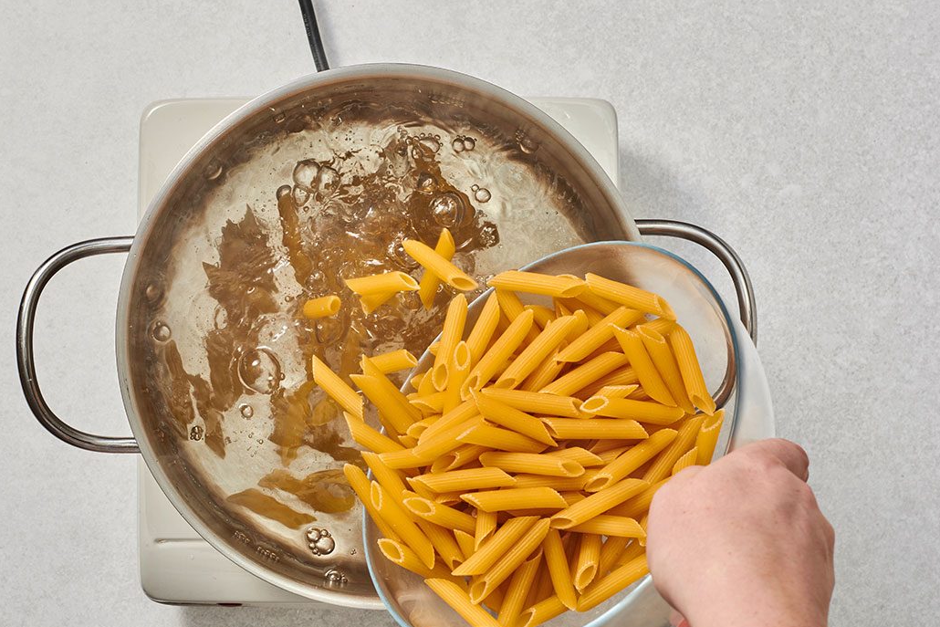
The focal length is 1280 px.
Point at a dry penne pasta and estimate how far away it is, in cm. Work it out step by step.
Location: (438, 266)
Edges: (402, 241), (474, 289)
Size in pixels = √((474 - 402)² + (289 - 241)²) = 87 px
Actual size ≈ 4.3 cm
Distance from the camera = focal length · actual size / size in pixels = 1280 · 4.3 / 87 = 63.3 cm
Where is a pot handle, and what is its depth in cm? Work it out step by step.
Location: (27, 346)
Edges: (58, 252), (67, 443)
Size in pixels = √((67 - 58)² + (443 - 252)²) = 191 px
Actual size ≈ 10.4 cm
Distance from the camera = focal length · actual size / size in pixels = 1280 · 10.4 / 191 = 69.7 cm
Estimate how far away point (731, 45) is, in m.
0.880
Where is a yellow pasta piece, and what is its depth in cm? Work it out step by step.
Location: (532, 463)
Edges: (479, 457), (583, 468)
Size in pixels = √((583 - 479)² + (468 - 457)²) = 105 px
Actual size ≈ 4.7 cm
Distance from the camera = focal length · actual size / size in pixels = 1280 · 4.7 / 105 = 57.3 cm
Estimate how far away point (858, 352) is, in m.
0.863
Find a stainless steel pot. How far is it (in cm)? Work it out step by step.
Location: (290, 251)
Edges: (148, 465), (504, 92)
Size in pixels = √((504 - 148)² + (465 - 92)²) = 516 px
Actual size ≈ 27.6 cm
Distance from the camera = focal length · actual size / size in pixels = 1280 · 27.6 / 516 = 68.5 cm
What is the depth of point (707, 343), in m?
0.572
